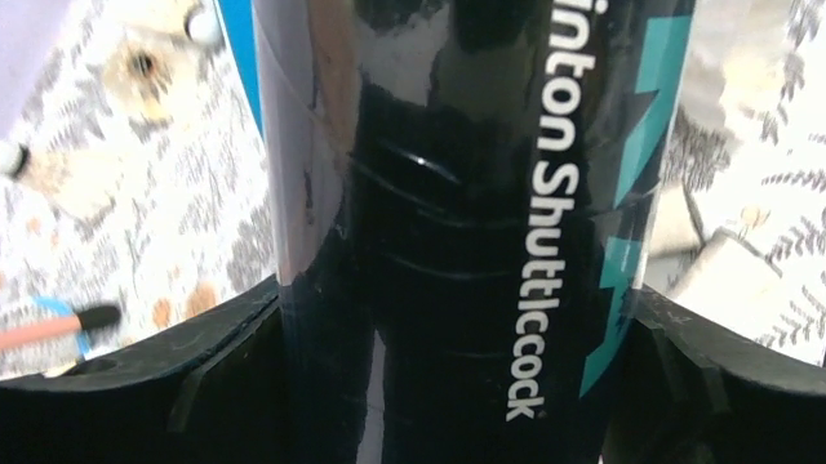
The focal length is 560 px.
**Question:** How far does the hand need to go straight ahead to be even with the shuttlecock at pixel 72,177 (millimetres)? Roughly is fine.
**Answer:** 205 millimeters

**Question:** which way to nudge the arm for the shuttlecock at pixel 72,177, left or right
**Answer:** left

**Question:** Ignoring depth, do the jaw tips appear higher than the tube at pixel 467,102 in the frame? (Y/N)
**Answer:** N

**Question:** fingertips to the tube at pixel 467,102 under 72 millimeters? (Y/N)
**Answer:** N

